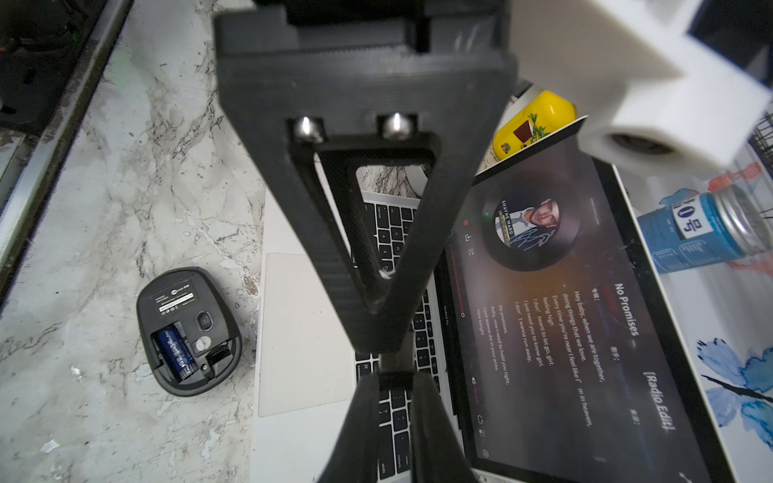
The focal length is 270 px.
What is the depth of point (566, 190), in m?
0.266
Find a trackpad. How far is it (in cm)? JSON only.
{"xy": [307, 353], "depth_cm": 26.3}
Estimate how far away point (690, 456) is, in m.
0.183
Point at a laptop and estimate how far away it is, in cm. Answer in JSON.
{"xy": [551, 353], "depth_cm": 25.4}
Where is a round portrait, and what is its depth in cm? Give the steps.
Position in the image: (530, 227)
Edge pixels: (523, 172), (537, 269)
Span in pixels = √((537 - 523)² + (269 - 172)²) = 98 px
Actual span ≈ 10.1 cm
Depth = focal length × actual span / span in pixels = 270 × 10.1 / 98 = 27.8 cm
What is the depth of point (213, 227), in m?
0.266
